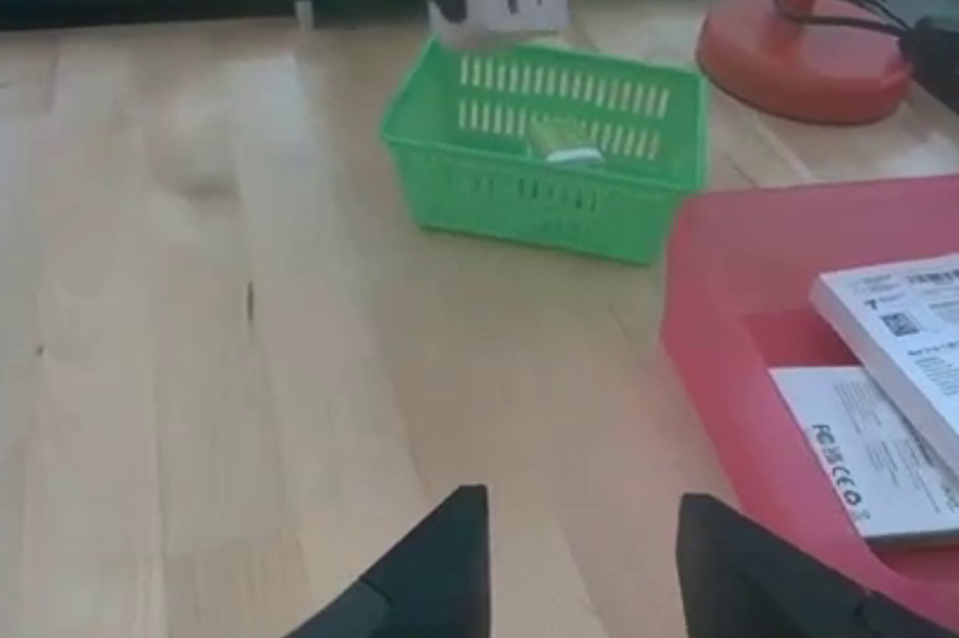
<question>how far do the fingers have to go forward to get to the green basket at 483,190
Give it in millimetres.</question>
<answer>281 millimetres forward.</answer>
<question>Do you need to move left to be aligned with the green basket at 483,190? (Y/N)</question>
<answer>Y.</answer>
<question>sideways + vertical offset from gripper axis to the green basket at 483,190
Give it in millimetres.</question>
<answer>34 millimetres left and 28 millimetres up.</answer>
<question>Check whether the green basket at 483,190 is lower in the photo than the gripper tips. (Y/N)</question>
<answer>N.</answer>
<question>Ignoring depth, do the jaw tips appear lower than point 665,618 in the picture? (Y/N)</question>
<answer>N.</answer>
